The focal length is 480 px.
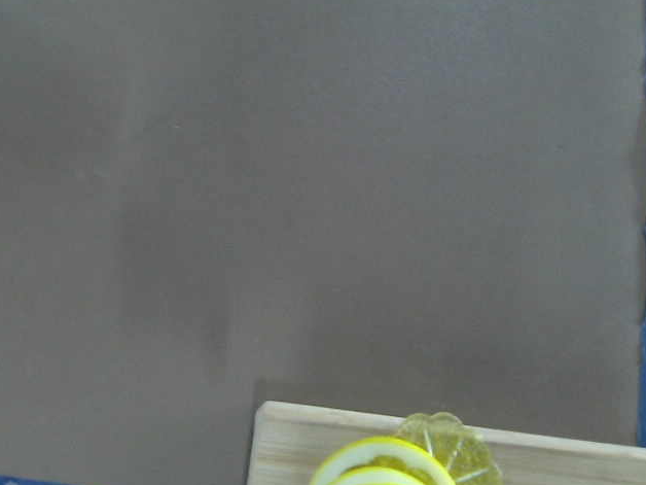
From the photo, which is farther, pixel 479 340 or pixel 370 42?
pixel 370 42

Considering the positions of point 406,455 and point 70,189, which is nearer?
point 406,455

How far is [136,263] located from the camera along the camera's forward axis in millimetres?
220

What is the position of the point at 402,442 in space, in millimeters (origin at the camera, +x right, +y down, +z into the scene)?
(30, 76, 182)

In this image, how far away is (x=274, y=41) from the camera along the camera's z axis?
9.14 inches

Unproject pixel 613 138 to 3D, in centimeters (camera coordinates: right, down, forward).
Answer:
(13.4, -4.8, 21.9)

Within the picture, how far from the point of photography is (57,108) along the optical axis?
232 mm

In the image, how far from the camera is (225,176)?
224 millimetres

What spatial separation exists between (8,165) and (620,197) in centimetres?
28.8

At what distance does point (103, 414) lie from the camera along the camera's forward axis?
21.1 centimetres

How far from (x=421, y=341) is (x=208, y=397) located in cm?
9.7

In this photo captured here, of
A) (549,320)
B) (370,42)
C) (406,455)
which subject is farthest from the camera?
(370,42)

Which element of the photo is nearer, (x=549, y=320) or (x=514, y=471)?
(x=514, y=471)

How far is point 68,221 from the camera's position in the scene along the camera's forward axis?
0.224 meters

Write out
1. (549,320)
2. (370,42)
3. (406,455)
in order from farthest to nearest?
(370,42), (549,320), (406,455)

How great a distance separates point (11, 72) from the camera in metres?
0.236

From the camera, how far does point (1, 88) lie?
0.770 feet

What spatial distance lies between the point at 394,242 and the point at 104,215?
0.136m

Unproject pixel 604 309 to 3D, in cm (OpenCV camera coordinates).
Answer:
(12.4, 2.9, 20.9)

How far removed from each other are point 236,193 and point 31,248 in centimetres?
9.9

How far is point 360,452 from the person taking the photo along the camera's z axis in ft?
0.591

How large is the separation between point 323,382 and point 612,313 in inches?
5.15

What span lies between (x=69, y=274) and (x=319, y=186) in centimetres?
12.3
